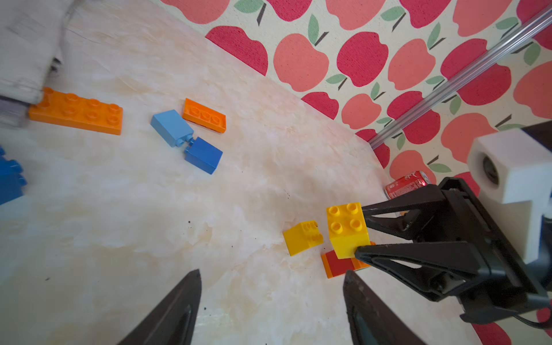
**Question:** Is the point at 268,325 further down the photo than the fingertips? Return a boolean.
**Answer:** true

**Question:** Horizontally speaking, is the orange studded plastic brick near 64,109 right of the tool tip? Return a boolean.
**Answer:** false

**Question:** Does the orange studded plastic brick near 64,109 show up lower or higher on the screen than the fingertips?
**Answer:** higher

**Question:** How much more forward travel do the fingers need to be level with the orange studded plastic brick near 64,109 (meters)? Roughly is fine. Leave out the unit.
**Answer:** 0.12

